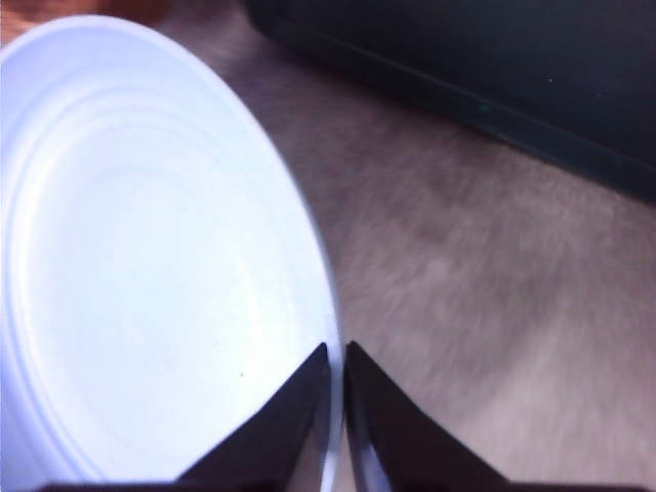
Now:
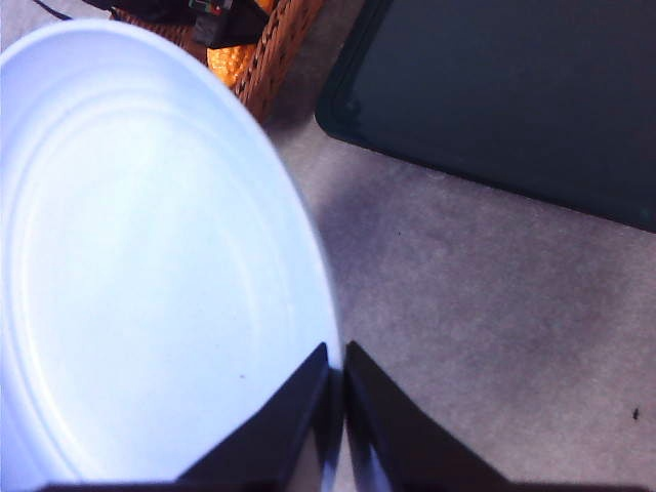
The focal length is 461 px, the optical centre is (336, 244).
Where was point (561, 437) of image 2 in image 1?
out of view
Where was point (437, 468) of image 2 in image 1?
on the gripper
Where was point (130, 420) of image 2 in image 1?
out of view
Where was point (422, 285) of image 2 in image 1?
[409, 313]
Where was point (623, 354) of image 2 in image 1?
out of view
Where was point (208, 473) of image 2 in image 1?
on the gripper
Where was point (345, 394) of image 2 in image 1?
on the gripper
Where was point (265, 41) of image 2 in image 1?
out of view
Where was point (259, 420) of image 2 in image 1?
on the gripper
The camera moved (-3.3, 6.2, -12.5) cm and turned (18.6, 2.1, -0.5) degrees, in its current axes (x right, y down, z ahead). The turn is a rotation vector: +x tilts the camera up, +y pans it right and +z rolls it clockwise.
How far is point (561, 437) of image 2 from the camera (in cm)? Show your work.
In image 1: out of view, so can't triangulate
Depth by eye: about 24.6 cm
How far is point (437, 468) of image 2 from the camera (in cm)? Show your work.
In image 1: it moves with the camera, so can't triangulate
Depth by eye: about 6.7 cm
